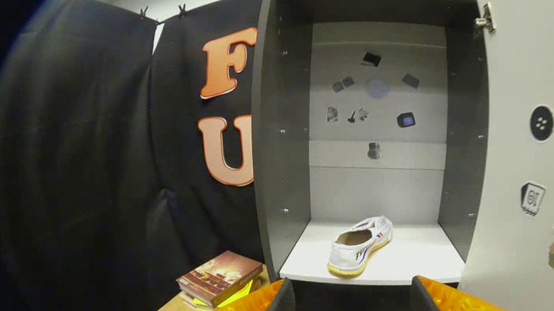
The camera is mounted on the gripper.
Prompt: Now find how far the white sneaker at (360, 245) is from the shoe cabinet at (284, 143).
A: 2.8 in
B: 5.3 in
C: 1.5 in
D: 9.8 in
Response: D: 9.8 in

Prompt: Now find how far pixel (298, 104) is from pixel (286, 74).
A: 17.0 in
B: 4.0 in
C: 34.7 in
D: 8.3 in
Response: B: 4.0 in

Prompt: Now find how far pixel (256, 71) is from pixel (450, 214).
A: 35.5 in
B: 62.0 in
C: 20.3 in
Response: C: 20.3 in

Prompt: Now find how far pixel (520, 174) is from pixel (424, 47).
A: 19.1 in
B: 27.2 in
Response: A: 19.1 in

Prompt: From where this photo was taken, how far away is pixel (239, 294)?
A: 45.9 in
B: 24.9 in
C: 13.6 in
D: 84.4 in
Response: B: 24.9 in

